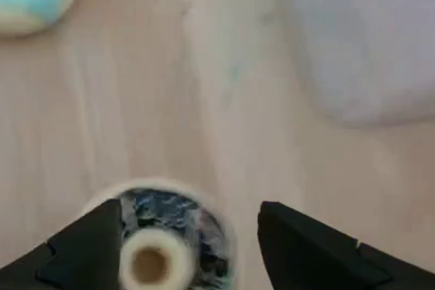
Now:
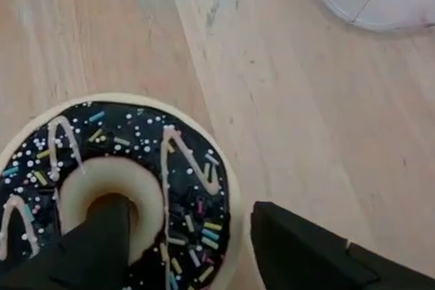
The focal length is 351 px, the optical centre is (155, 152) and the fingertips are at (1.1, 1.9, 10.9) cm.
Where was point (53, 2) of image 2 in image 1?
[100, 75]
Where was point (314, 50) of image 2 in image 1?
[303, 136]
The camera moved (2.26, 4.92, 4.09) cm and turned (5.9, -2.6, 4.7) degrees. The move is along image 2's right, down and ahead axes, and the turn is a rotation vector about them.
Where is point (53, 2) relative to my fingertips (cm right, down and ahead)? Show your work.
In image 1: (100, 75)
Lens distortion: small
With the camera's turn undone = (100, 75) rotated by (-5.9, 2.6, -4.7) degrees = (112, 116)
Parallax in y = 116 - 2 = 114 px
Pixels from centre = 116 - 152 = -36 px
Depth = (focal length · move down - pixels from centre · move ahead) / parallax = (351 · 4.92 - (-36) · 4.09) / 114 = (1726.92 - (-147.24)) / 114 = 1874.16 / 114 = 16.4 cm
Right of the camera = (x - centre x) · depth / focal length = (53 - 155) · 16.4 / 351 = -4.8 cm
Down from the camera = (y - centre y) · depth / focal length = (2 - 152) · 16.4 / 351 = -7.0 cm
Offset = (right, down, depth) - fingertips = (-4.8, -7.0, 16.4) - (1.1, 1.9, 10.9) = (-5.9, -8.9, 5.5) cm
Between the fingers? no
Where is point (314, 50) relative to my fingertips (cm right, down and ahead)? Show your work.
In image 1: (303, 136)
Lens distortion: small
With the camera's turn undone = (303, 136) rotated by (-5.9, 2.6, -4.7) degrees = (322, 159)
Parallax in y = 159 - 50 = 109 px
Pixels from centre = 159 - 152 = 7 px
Depth = (focal length · move down - pixels from centre · move ahead) / parallax = (351 · 4.92 - 7 · 4.09) / 109 = (1726.92 - 28.63) / 109 = 1698.29 / 109 = 15.6 cm
Right of the camera = (x - centre x) · depth / focal length = (314 - 155) · 15.6 / 351 = 7.1 cm
Down from the camera = (y - centre y) · depth / focal length = (50 - 152) · 15.6 / 351 = -4.5 cm
Offset = (right, down, depth) - fingertips = (7.1, -4.5, 15.6) - (1.1, 1.9, 10.9) = (6.0, -6.4, 4.7) cm
Between the fingers? no
